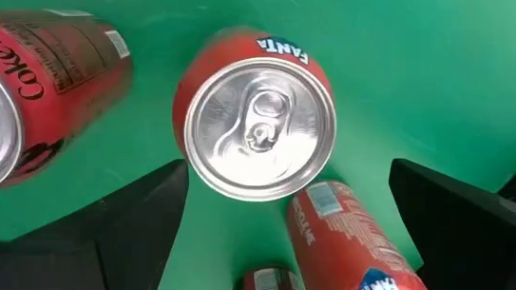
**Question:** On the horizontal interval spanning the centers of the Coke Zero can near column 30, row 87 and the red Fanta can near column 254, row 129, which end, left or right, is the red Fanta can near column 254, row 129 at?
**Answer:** right

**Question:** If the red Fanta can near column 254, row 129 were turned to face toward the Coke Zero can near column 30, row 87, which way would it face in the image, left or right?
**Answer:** left

